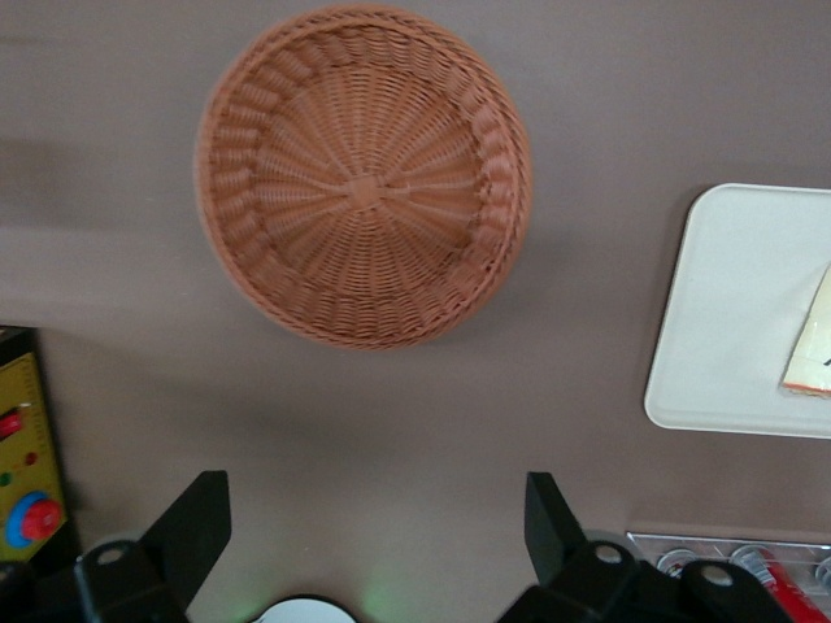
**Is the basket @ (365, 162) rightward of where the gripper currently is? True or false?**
false

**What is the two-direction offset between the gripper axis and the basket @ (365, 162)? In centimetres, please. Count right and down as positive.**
[-3.6, -14.5]

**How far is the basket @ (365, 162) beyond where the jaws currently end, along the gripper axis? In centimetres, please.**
33.8

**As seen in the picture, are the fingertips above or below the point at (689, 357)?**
below

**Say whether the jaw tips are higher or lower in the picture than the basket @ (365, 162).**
lower

